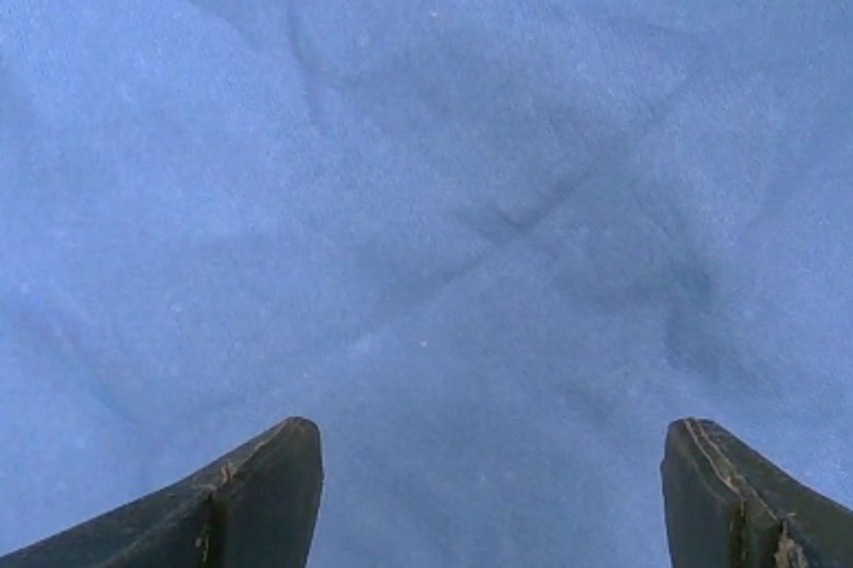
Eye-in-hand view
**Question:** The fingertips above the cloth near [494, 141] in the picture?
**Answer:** No.

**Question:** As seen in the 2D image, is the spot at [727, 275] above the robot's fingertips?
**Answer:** Yes.

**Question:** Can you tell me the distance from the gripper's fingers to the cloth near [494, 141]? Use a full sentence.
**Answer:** The separation between the fingertips and the cloth measures 8.5 centimetres.

